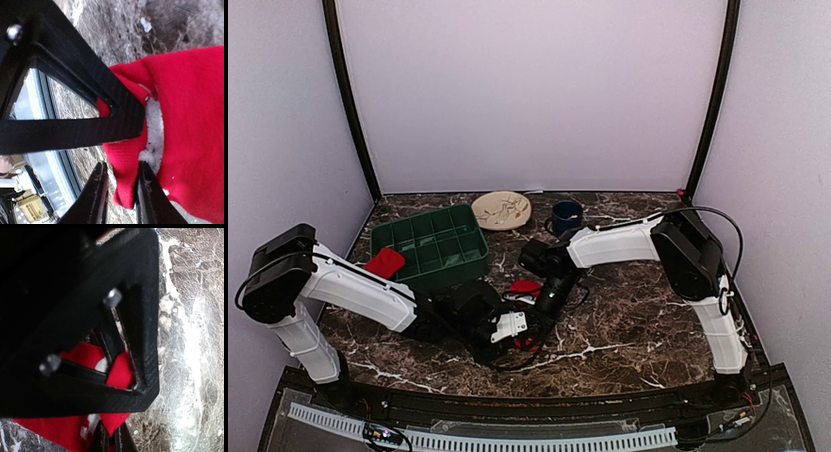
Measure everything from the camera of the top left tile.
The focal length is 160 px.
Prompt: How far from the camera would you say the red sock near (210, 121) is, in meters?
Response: 0.051 m

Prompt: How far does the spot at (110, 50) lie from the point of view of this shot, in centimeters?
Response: 8.9 cm

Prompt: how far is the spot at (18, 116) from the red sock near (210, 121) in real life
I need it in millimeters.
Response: 568 mm

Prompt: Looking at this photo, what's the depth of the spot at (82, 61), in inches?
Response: 2.2 in

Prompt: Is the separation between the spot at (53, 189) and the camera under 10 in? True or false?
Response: false

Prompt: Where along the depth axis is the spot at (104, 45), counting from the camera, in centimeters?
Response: 9.1 cm

